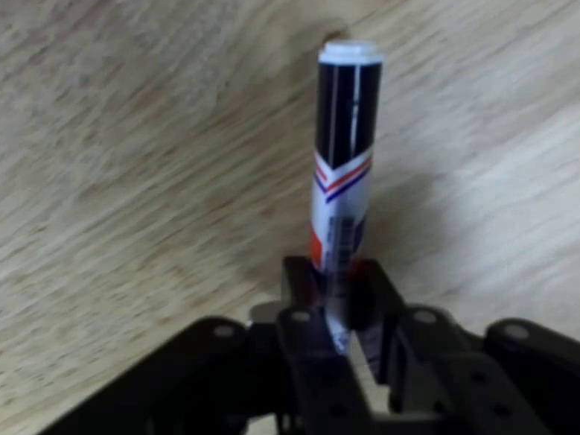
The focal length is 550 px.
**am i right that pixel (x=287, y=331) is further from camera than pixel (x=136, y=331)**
No

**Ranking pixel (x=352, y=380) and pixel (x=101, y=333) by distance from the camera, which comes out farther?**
pixel (x=101, y=333)

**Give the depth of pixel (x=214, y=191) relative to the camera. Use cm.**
16.8

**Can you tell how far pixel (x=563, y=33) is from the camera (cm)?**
15.7

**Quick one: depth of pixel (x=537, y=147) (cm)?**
16.8

